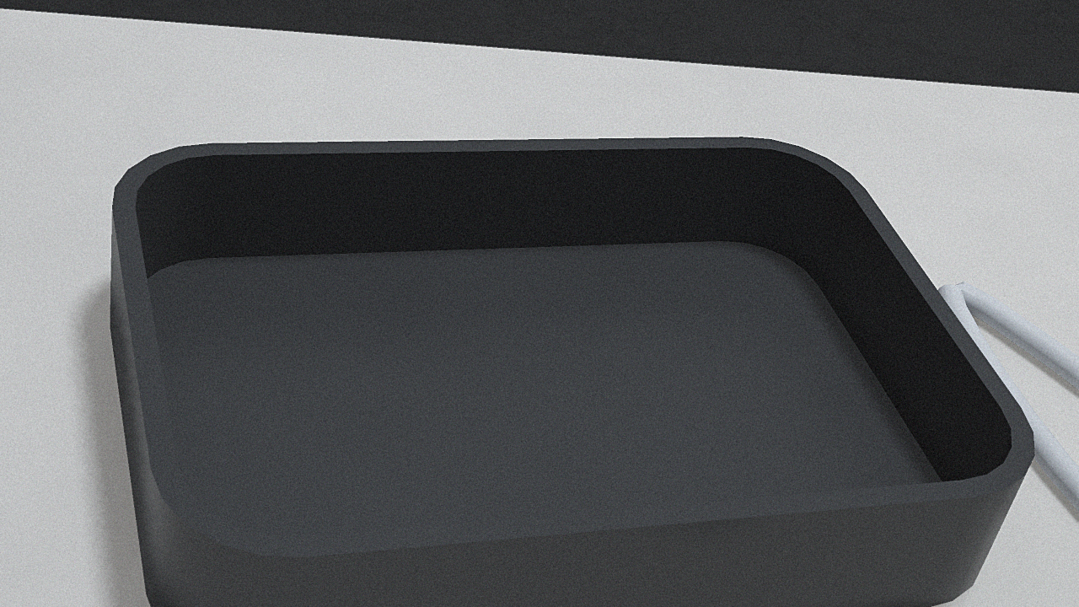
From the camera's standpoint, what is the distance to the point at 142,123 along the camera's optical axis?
1.223 ft

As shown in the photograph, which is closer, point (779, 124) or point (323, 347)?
point (323, 347)

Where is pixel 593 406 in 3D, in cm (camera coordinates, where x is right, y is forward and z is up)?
(1.0, 31.9, -1.9)

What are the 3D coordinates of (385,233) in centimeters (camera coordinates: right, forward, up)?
(-3.1, 34.3, 1.4)

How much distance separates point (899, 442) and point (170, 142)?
16.7 centimetres

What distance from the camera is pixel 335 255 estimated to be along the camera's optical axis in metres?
0.342

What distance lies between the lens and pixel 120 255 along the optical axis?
29.2cm

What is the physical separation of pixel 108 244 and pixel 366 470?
81mm

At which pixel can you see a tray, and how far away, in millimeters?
[544, 380], 322 millimeters

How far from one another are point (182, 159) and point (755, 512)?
12.7cm

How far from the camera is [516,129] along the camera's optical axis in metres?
0.397

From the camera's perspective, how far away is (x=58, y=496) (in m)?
0.283

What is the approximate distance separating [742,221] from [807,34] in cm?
193.2

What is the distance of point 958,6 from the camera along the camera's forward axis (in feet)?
7.836

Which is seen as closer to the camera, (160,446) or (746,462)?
(160,446)

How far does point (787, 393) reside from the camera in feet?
1.089

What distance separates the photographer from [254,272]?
333 mm

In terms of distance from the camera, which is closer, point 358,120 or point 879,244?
point 879,244
